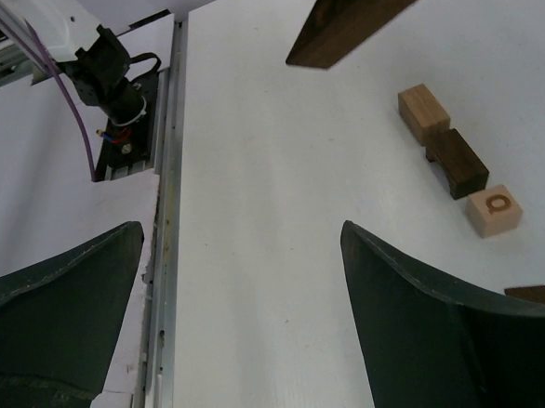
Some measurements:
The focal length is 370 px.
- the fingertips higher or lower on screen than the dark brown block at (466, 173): lower
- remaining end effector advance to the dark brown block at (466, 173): 5.4 inches
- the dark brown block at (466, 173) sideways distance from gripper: right 7.6 inches
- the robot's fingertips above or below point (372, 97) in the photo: below
